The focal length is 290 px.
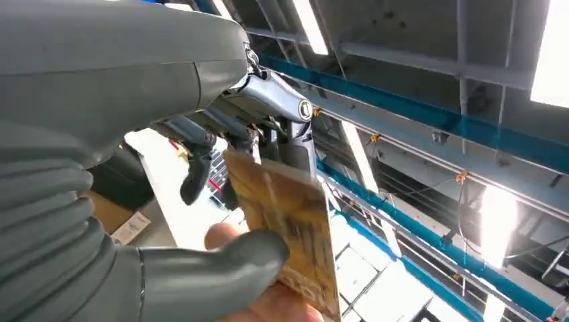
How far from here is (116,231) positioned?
827mm
